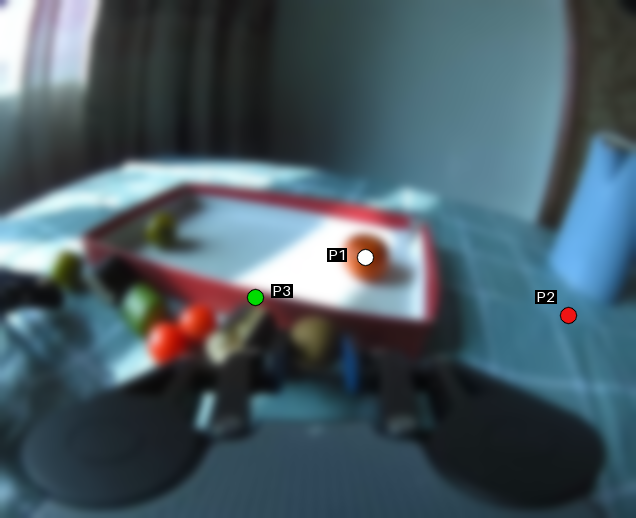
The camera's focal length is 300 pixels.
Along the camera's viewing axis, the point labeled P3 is 186 mm out.
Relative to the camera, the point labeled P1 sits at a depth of 253 mm.
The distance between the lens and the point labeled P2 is 238 mm.
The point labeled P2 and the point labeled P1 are 248 mm apart.
